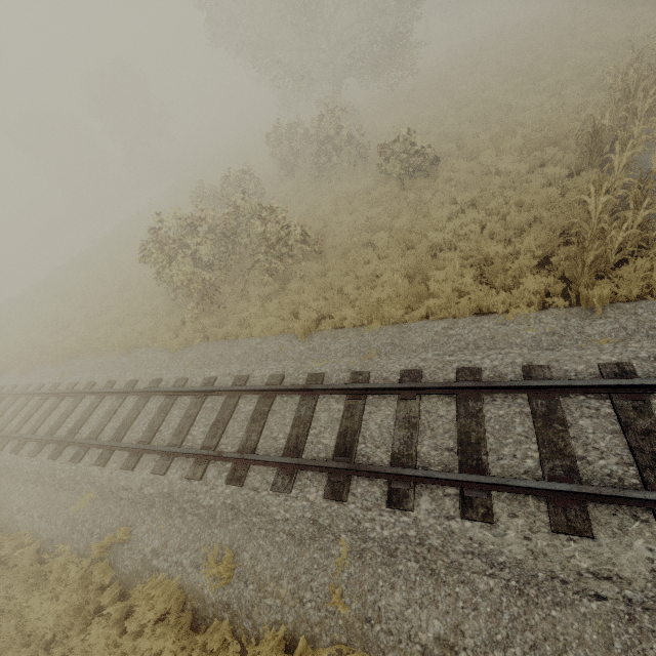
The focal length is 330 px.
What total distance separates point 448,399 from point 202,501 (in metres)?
4.93

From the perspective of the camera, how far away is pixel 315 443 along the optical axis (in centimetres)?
609

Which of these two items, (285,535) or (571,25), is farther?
(571,25)

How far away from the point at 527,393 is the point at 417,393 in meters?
1.71

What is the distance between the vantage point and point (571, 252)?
733 centimetres

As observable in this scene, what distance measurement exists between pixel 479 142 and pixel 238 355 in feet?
39.6

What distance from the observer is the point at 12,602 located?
21.0 ft

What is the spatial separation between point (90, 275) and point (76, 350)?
29.7 feet

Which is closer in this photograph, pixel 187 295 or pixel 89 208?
pixel 187 295

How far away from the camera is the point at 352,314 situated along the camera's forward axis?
8.72m

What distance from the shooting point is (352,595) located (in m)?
4.44

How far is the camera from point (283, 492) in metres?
5.62

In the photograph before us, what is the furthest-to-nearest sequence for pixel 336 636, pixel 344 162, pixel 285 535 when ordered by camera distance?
pixel 344 162 → pixel 285 535 → pixel 336 636

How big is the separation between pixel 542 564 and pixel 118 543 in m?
7.22

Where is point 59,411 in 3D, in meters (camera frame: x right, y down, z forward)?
(-8.43, 2.63, 10.31)

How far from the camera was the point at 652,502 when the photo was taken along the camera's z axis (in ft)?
12.4

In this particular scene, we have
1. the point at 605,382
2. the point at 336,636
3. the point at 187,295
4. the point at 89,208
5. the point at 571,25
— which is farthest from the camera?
the point at 89,208

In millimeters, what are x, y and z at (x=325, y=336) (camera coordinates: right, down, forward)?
(-65, 221, 8320)

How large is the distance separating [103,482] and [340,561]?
237 inches

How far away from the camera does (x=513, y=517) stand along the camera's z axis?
4246mm

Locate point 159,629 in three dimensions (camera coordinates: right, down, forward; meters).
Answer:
(-2.52, 4.51, 4.90)

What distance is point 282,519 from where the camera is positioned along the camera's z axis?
5.41 m
